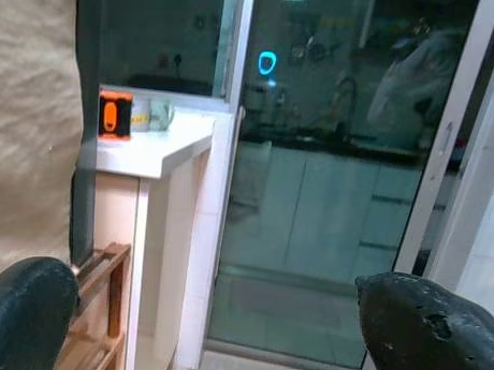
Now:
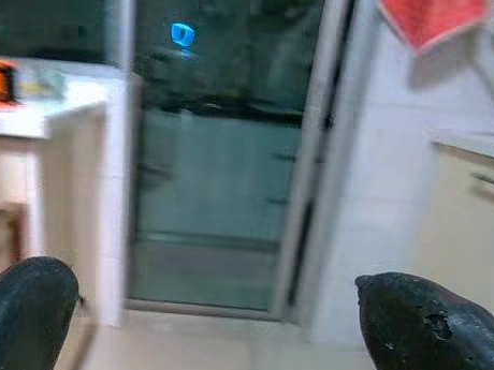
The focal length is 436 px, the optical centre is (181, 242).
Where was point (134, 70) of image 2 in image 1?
[241, 103]
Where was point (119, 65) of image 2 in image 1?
[228, 99]
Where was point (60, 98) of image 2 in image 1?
[165, 130]
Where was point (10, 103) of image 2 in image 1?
[117, 135]
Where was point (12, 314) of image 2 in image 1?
on the gripper
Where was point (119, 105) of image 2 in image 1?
[221, 138]
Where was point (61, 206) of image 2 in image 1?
[162, 247]
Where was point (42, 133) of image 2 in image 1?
[157, 172]
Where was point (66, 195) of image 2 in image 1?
[166, 235]
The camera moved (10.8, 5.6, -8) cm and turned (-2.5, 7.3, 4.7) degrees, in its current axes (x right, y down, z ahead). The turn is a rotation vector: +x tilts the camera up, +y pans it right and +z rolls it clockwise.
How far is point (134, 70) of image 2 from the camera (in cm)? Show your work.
Match in image 1: (241, 103)
Lens distortion: small
Corrected for the turn = (241, 103) rotated by (2.5, -7.3, -4.7) degrees = (173, 81)
Disparity in x = 173 - 134 = 39 px
Pixels from centre = 173 - 181 = -8 px
Depth = (focal length * move right - pixels from centre * move ahead) / disparity = (436 * 10.8 - (-8) * (-8)) / 39 = (4708.8 - 64) / 39 = 4644.8 / 39 = 119.1 cm
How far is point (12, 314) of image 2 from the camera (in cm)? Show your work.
Match in image 1: it moves with the camera, so can't triangulate
Depth ≈ 7.1 cm
